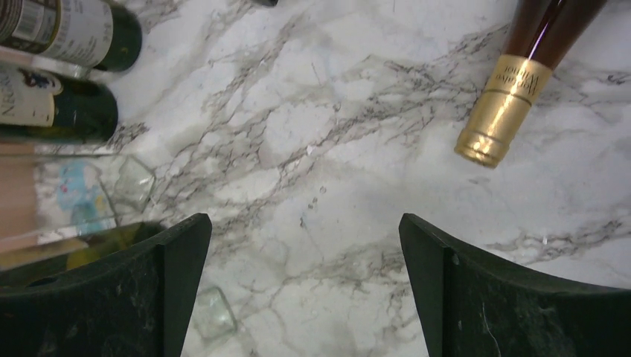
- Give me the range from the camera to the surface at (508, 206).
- around 234mm
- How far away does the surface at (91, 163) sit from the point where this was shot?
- around 380mm
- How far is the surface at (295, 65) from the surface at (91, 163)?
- around 279mm
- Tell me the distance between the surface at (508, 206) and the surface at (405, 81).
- around 121mm
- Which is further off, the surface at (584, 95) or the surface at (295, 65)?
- the surface at (295, 65)
